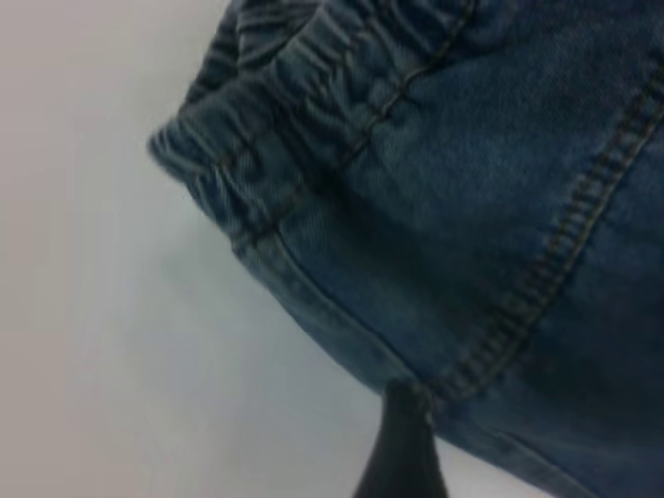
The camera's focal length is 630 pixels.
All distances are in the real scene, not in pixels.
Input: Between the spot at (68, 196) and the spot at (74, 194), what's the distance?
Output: 0.4 centimetres.
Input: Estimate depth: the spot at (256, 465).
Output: 28.9 centimetres.
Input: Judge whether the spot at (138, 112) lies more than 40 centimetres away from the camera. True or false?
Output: False.
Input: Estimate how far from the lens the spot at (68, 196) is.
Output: 30.8 centimetres.
